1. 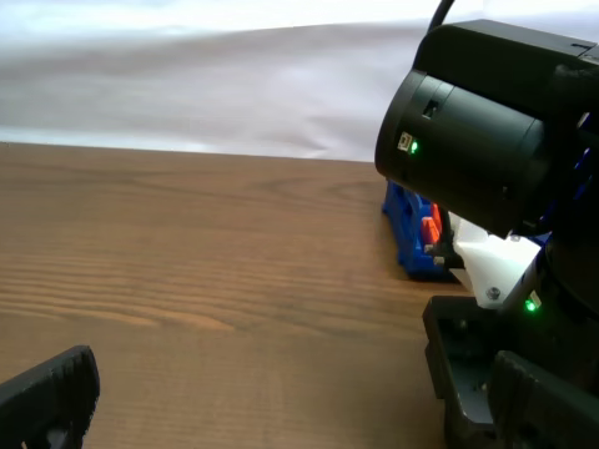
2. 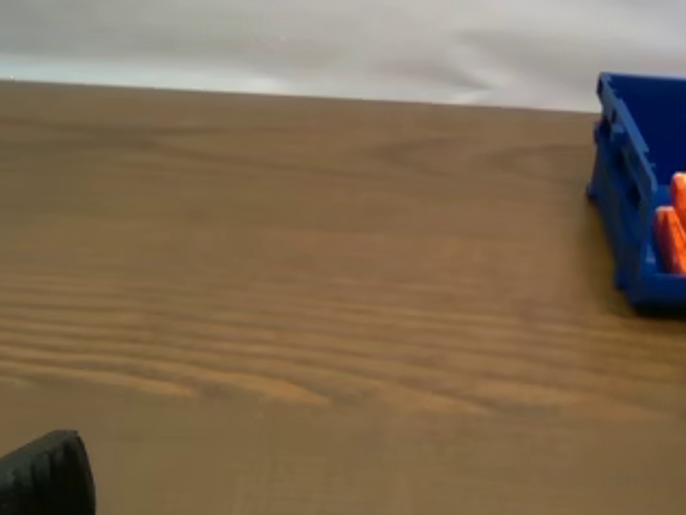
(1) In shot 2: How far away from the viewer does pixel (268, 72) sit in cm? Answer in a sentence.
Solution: Seen from the camera, pixel (268, 72) lies at a depth of 62.3 centimetres.
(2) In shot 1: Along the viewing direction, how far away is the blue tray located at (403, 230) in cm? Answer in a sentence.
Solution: The photo places the blue tray located at (403, 230) at a depth of 40.9 centimetres.
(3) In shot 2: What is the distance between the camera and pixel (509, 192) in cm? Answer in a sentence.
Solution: Pixel (509, 192) appears at a camera distance of 48.6 centimetres.
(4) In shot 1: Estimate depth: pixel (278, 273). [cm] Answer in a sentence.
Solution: Pixel (278, 273) lies at roughly 38.8 centimetres from the camera.
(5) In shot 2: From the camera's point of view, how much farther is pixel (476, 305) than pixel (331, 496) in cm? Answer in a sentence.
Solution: From the camera, pixel (476, 305) is more distant than pixel (331, 496) by 9.7 centimetres.
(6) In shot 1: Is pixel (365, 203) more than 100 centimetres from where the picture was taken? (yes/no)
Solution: No.
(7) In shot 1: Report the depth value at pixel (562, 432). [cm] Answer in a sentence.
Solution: The z-distance from the camera to pixel (562, 432) is 7.0 centimetres.
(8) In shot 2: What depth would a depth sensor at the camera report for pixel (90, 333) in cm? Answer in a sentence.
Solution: The depth at pixel (90, 333) is 37.4 centimetres.
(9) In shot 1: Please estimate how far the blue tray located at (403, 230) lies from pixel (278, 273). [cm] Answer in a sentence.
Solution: The blue tray located at (403, 230) and pixel (278, 273) sit about 13.3 centimetres from each other.
